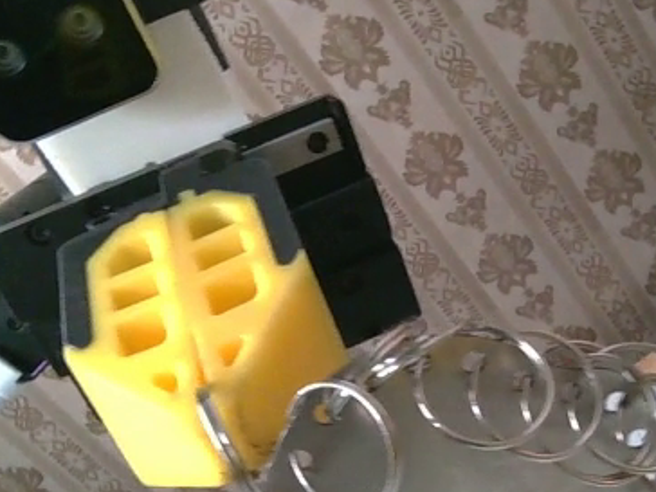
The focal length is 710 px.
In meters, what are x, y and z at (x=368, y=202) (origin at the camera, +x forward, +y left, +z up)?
(0.194, -0.011, 0.012)

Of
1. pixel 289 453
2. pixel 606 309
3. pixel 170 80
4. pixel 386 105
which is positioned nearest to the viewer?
pixel 289 453

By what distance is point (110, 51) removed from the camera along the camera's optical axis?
0.163 meters

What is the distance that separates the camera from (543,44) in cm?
68.9

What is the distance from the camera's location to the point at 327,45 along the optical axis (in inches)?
26.45

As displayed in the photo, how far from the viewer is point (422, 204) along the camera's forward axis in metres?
0.717

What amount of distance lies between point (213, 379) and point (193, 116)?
0.092 metres

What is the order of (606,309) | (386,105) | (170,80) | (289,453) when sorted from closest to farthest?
(289,453)
(170,80)
(386,105)
(606,309)

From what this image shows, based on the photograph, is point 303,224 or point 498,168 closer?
point 303,224

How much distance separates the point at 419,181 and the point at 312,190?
1.730 ft

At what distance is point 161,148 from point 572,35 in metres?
0.599

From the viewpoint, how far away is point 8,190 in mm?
676

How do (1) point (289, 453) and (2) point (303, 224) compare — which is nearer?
(1) point (289, 453)

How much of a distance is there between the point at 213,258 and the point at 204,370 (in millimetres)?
32

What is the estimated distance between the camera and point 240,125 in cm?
20.1

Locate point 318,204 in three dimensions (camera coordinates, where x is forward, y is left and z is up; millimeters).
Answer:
(193, 3, 11)

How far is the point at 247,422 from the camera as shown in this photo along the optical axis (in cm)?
11.9

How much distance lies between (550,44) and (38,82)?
2.032 ft

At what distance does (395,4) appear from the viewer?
668 millimetres

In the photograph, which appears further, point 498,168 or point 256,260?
point 498,168

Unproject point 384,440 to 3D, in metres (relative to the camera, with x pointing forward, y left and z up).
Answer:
(0.126, -0.010, -0.035)

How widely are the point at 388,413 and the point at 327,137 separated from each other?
9.0cm

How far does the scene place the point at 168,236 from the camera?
0.155 meters
